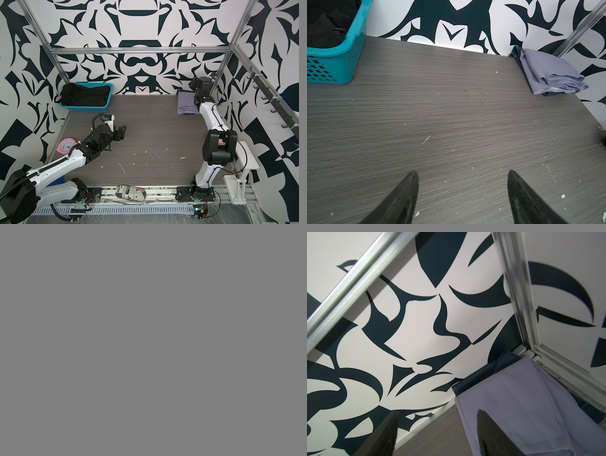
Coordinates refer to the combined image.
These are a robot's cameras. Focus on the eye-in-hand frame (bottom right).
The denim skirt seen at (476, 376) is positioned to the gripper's right.
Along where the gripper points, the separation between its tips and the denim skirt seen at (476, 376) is 26.6 cm.
